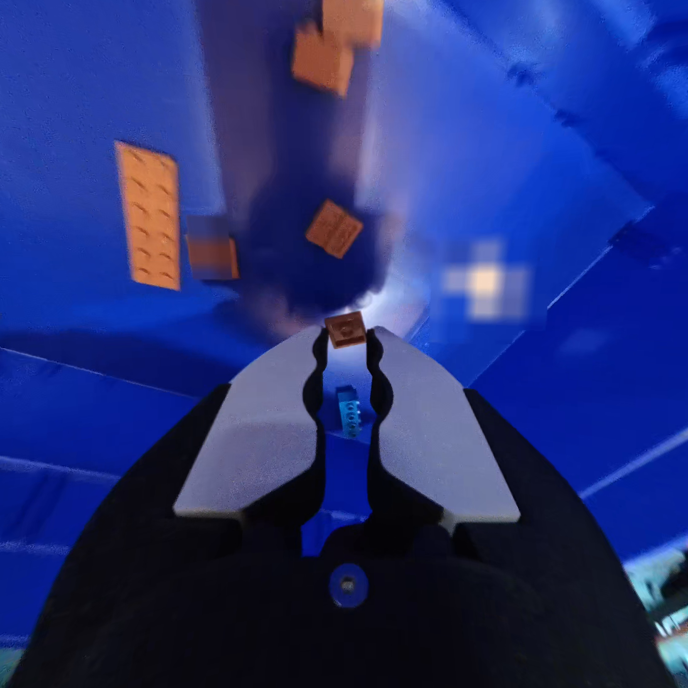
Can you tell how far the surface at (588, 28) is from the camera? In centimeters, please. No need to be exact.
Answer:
7 centimeters
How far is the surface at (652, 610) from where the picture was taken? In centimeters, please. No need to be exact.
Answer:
172 centimeters
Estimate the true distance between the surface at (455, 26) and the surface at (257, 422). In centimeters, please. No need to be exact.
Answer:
12 centimeters
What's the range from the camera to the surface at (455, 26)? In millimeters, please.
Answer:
99 millimeters
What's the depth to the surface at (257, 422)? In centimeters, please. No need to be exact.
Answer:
8 centimeters
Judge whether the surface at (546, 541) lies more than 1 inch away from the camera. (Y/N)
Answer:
Y
